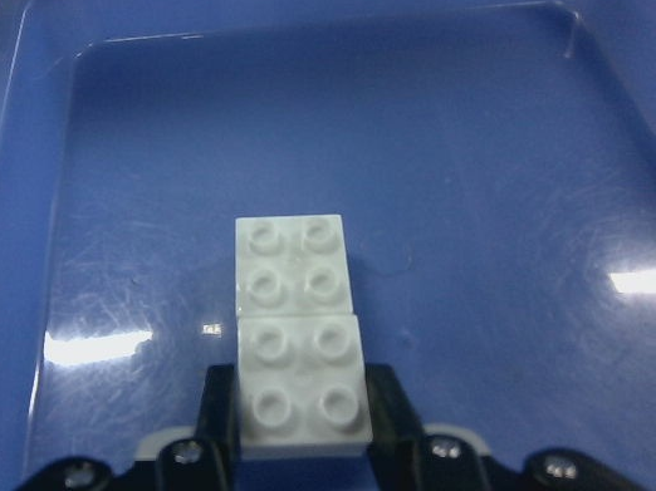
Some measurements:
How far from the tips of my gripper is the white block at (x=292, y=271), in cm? 3 centimeters
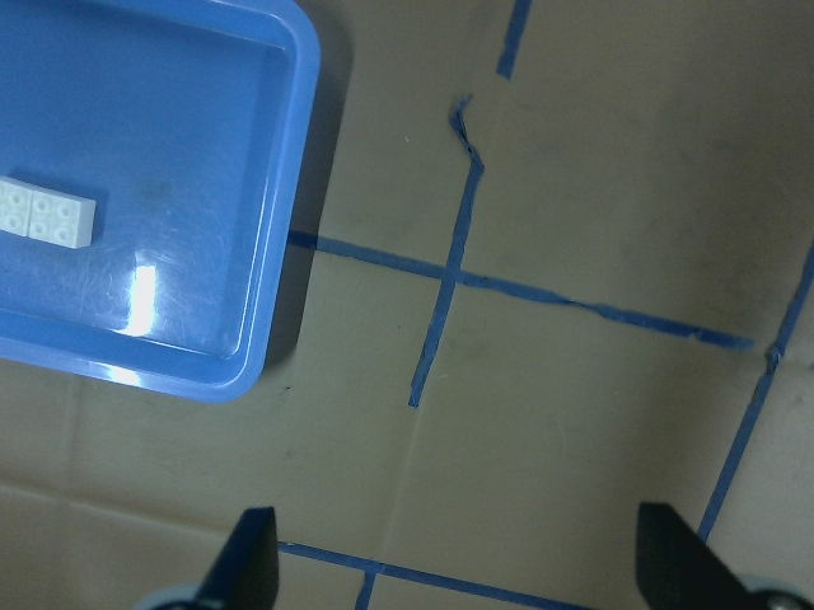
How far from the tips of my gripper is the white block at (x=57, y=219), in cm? 36 centimeters
